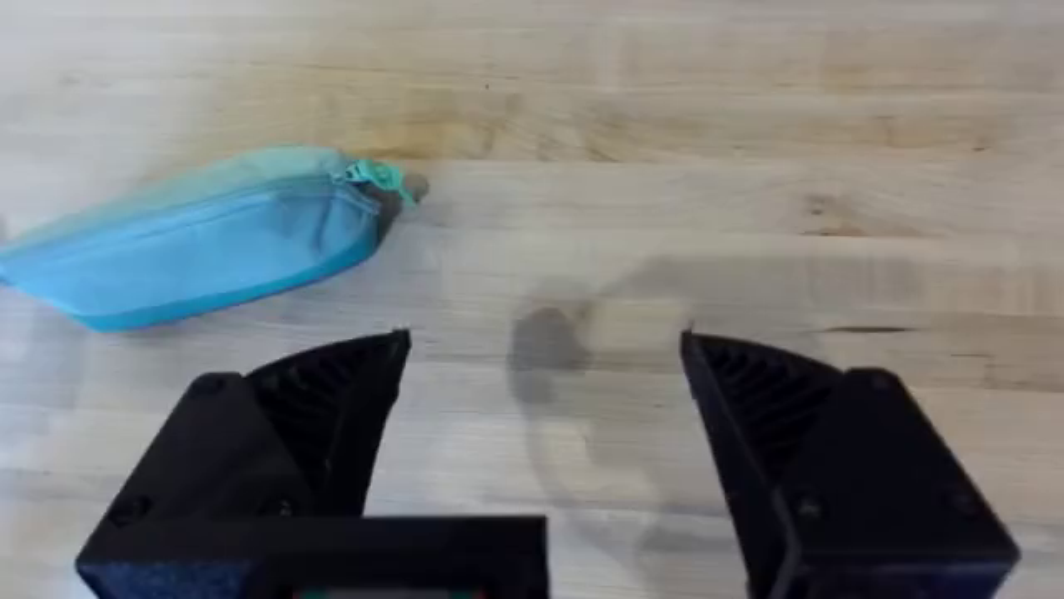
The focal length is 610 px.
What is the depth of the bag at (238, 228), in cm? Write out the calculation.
Actual size ~ 24.0 cm
Endpoints: (26, 293), (404, 179)
Size in pixels = sqrt((404 - 26)**2 + (293 - 179)**2) = 395 px
Depth = focal length * actual size / size in pixels = 610 * 24.0 / 395 = 37.1 cm
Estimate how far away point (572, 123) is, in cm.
40.6
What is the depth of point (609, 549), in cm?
38.9
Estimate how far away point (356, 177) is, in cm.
35.6
